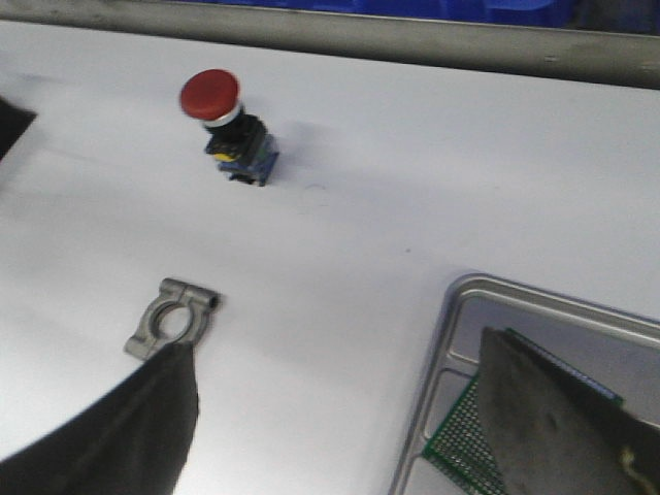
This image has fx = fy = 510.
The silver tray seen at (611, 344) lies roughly 0.195m from the fingertips.
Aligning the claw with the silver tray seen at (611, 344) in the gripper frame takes 0.137m to the right and 0.069m down.
